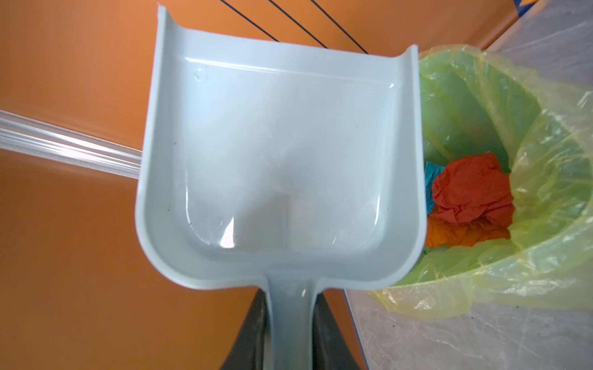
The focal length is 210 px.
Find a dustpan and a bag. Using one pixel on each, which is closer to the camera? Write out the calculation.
Dustpan: at (281, 198), depth ≈ 11.0 cm
Bag: at (493, 108), depth ≈ 18.2 cm
Compare the depths: 11.0 < 18.2
Closer to the camera: dustpan
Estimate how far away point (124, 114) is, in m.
0.410
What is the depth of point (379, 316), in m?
0.461
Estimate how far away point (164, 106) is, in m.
0.100
